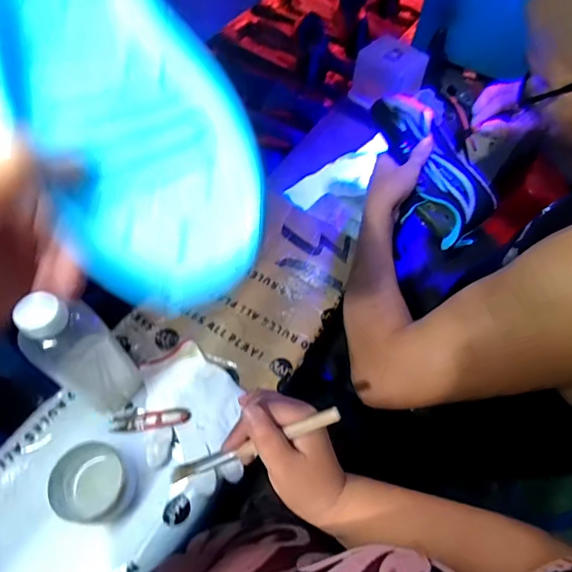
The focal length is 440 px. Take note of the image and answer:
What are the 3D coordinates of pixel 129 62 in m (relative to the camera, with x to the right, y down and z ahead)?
(-0.072, -0.102, 0.199)

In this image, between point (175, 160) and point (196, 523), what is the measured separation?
467 millimetres

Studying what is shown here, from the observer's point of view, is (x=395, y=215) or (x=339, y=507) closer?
(x=339, y=507)

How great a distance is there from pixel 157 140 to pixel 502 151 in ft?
3.933

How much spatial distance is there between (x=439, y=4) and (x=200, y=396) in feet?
3.036

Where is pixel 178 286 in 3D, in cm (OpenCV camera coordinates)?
(-4.2, 0.0, 17.0)

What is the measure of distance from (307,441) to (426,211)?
39.0 centimetres

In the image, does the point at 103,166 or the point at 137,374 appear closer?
the point at 103,166

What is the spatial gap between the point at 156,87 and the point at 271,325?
473mm

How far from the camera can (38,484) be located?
519 mm

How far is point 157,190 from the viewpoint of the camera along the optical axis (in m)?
0.186

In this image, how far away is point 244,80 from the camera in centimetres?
109.2

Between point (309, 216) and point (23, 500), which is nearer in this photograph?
point (23, 500)

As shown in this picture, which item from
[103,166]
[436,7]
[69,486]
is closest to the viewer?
[103,166]

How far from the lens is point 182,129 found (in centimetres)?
19.3

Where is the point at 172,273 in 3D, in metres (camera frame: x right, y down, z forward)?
(-0.045, -0.005, 0.172)

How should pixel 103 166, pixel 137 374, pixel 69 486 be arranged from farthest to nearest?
pixel 137 374, pixel 69 486, pixel 103 166

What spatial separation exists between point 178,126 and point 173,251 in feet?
0.195

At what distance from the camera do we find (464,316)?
1.320 ft

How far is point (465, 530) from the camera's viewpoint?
344 millimetres

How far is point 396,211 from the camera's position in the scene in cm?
60.4

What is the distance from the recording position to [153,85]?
0.198m

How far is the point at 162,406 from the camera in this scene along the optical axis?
56.6 cm
